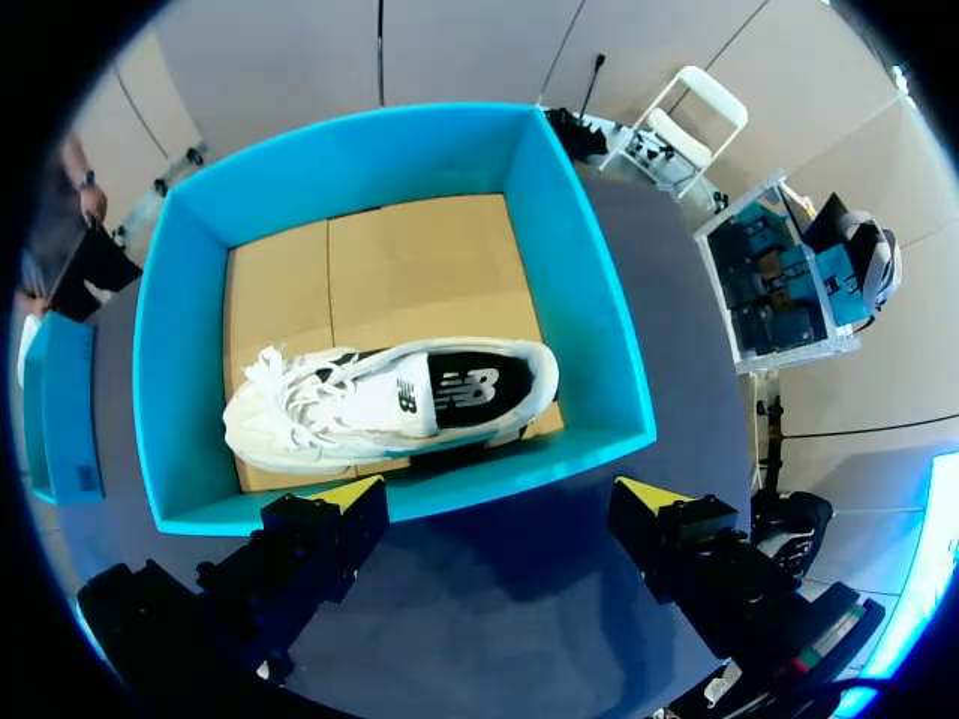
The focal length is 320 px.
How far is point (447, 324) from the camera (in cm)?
30.6
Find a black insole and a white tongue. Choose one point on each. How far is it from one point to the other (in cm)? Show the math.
Black insole: at (477, 385), depth ≈ 20.3 cm
White tongue: at (391, 400), depth ≈ 19.0 cm
Gap across the image ≈ 5.4 cm
Depth gap = 20.3 - 19.0 = 1.3 cm
Straight-line distance = √(gap across the image² + depth gap²) = √(5.4² + 1.3²) = 5.6 cm
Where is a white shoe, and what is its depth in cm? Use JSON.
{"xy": [321, 412], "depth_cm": 18.9}
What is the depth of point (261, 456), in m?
0.19
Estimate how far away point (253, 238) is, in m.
0.27
